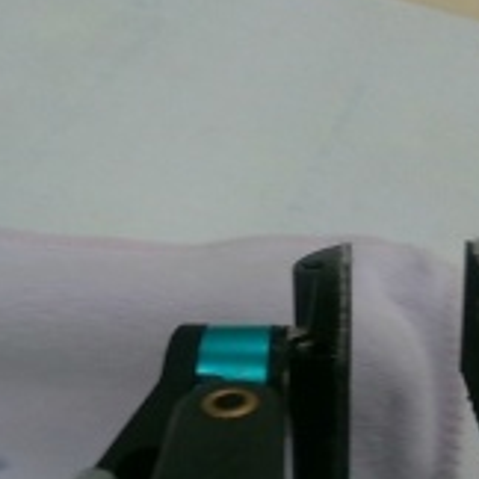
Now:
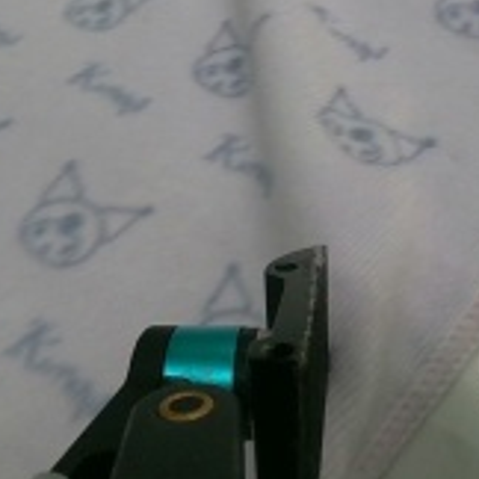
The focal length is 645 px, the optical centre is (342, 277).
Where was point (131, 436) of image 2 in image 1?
on the gripper
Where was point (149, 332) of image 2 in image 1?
on the gripper
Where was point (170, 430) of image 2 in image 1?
on the gripper
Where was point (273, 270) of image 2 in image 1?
on the gripper
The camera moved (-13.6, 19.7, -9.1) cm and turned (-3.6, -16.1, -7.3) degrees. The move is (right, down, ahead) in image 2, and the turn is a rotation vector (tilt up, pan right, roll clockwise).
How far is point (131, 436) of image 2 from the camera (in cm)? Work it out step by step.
Match in image 1: it moves with the camera, so can't triangulate
Depth by eye ≈ 6.4 cm
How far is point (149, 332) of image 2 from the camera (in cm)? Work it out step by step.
Match in image 1: it moves with the camera, so can't triangulate
Depth by eye ≈ 8.1 cm
